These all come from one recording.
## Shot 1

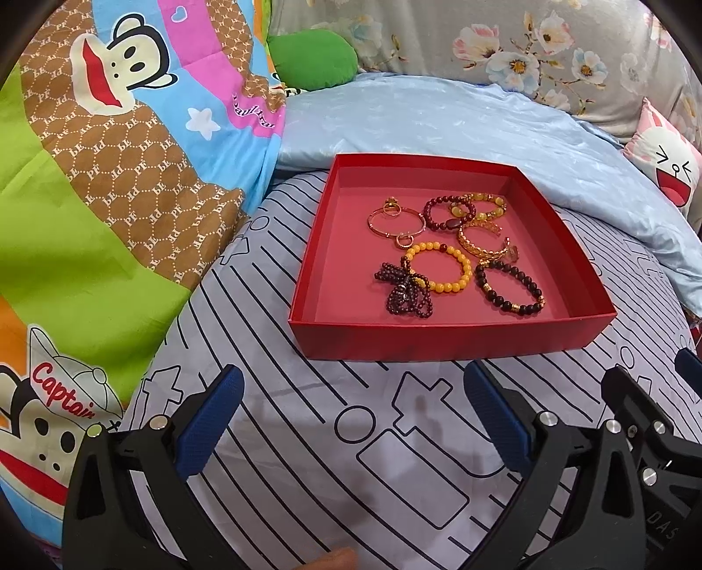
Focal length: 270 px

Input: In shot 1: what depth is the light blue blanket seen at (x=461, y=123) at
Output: About 42.7 centimetres
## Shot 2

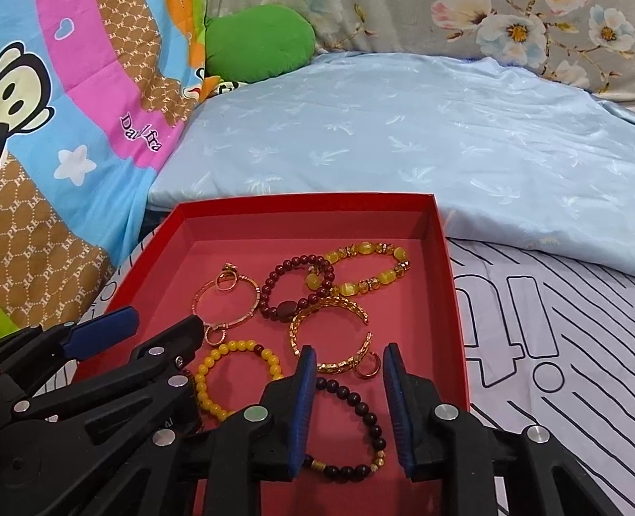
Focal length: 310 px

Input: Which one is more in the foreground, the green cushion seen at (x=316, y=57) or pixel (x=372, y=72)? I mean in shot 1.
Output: The green cushion seen at (x=316, y=57)
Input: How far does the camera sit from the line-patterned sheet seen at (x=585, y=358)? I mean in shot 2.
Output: About 15.0 centimetres
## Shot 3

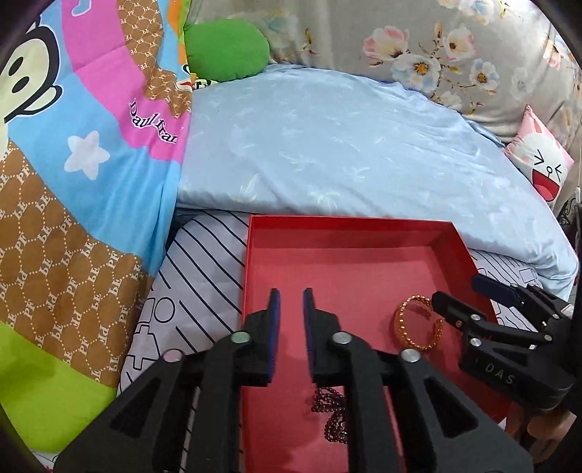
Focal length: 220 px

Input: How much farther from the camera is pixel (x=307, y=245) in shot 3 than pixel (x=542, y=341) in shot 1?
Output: 8.2 centimetres
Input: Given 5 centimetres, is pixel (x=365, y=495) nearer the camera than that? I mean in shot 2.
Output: Nope
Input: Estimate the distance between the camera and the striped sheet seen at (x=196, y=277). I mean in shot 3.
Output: About 20.7 centimetres
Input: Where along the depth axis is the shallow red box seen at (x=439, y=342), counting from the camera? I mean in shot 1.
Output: About 15.3 centimetres
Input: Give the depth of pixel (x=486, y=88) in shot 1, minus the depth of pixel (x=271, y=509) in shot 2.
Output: 56.3 centimetres
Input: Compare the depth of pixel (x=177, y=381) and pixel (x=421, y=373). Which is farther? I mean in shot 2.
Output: Pixel (x=421, y=373)
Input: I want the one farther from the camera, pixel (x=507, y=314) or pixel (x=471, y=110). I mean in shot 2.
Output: Pixel (x=471, y=110)
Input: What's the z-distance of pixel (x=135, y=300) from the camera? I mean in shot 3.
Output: About 18.1 centimetres
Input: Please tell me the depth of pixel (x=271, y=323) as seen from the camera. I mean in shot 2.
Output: About 22.0 centimetres
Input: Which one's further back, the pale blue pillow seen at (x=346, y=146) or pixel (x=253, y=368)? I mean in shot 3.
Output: The pale blue pillow seen at (x=346, y=146)
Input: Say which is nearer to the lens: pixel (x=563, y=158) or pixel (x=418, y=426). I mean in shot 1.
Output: Pixel (x=418, y=426)
